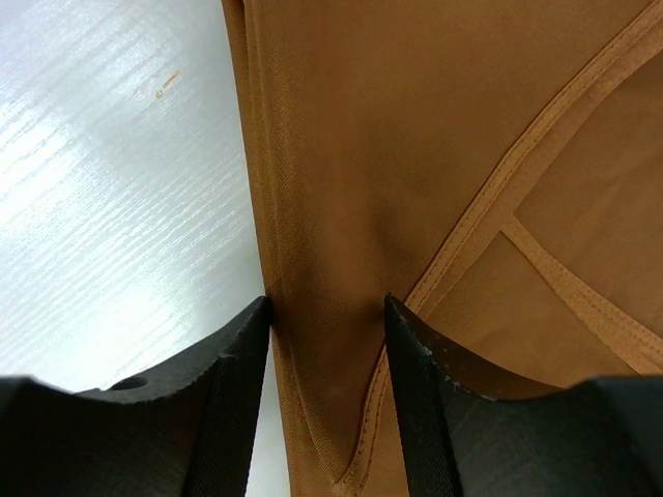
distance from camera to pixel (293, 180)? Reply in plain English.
Approximately 13.4 cm.
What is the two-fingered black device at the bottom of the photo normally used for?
It is normally used for grasping and moving objects.
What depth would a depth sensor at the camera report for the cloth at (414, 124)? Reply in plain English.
About 14.7 cm.
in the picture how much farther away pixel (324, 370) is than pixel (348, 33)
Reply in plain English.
2.3 cm more distance.
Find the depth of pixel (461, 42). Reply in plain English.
It's about 14.3 cm away.
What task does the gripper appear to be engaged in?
Handling or folding brown fabric
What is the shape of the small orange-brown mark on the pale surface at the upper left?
It is a short, thin, slanted streak.
